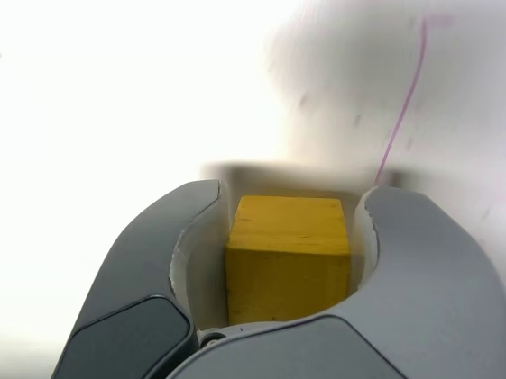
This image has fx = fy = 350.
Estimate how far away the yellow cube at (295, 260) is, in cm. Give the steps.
Real size ≈ 3.9 cm
Opposite edges: (225, 260), (349, 260)
Size in pixels = 349 - 225 = 124 px
Distance = focal length · real size / size in pixels = 350 · 3.9 / 124 = 11.0 cm
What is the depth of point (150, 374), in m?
0.060
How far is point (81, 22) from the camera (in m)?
0.138
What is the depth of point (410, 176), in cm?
14.5
